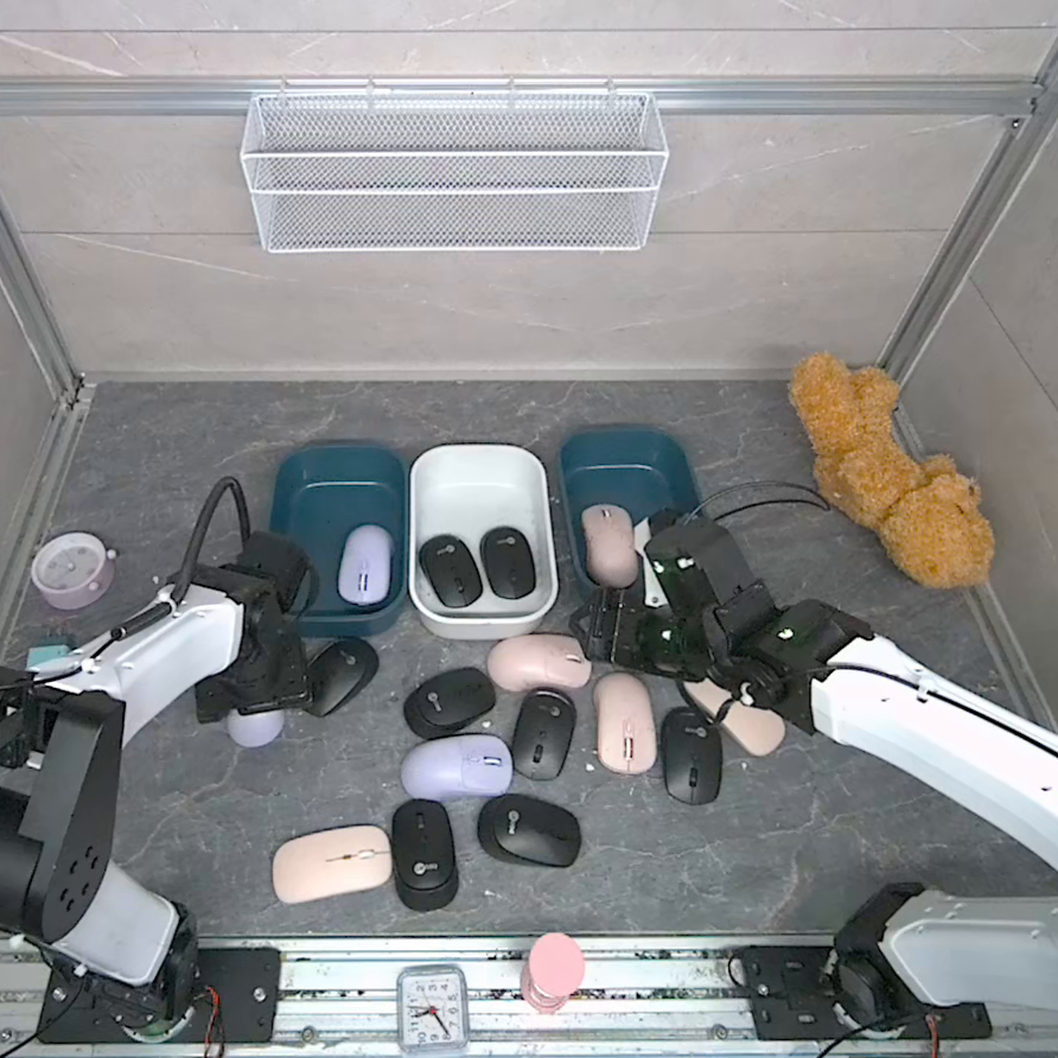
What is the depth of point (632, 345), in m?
1.237
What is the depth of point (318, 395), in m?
1.221
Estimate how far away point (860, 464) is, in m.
0.974
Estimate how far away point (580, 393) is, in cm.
122.3
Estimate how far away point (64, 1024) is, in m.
0.735
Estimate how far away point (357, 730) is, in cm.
90.5
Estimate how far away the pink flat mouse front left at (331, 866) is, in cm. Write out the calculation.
Real span ≈ 11.1 cm
Edges: (272, 866), (390, 866)
Span in pixels = 390 - 272 = 118 px
Focal length ≈ 860 px
Distance from the camera = focal length * real span / span in pixels = 860 * 11.1 / 118 = 80.9 cm
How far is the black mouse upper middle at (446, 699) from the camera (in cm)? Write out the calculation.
Real span ≈ 9.9 cm
Edges: (404, 720), (489, 678)
Span in pixels = sqrt((489 - 404)^2 + (720 - 678)^2) = 95 px
Distance from the camera = focal length * real span / span in pixels = 860 * 9.9 / 95 = 89.6 cm
